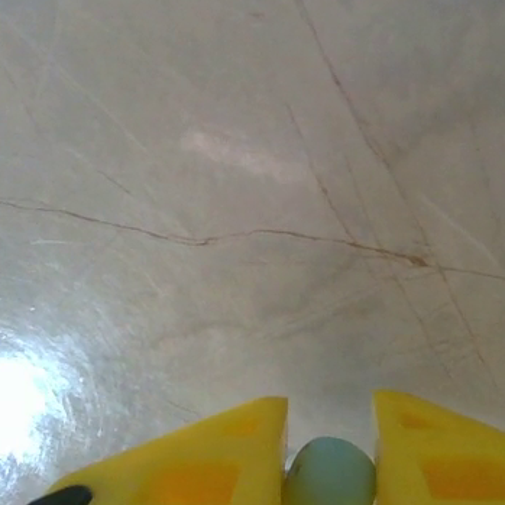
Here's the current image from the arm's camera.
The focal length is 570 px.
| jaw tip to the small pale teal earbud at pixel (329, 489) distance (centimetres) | 1.1 |
